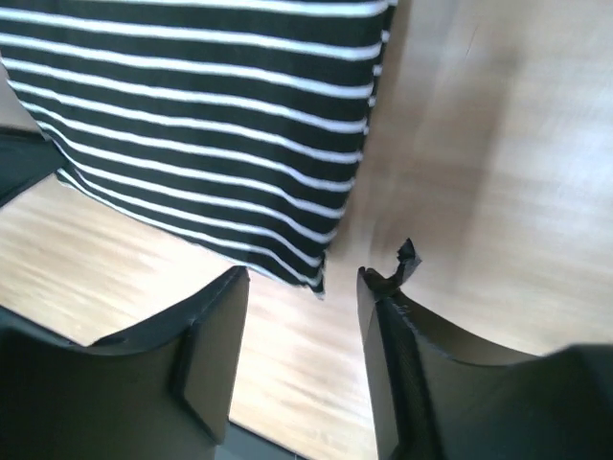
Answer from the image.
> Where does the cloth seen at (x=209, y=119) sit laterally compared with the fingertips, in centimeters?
3.6 centimeters left
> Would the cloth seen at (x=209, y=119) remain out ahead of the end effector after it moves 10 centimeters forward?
no
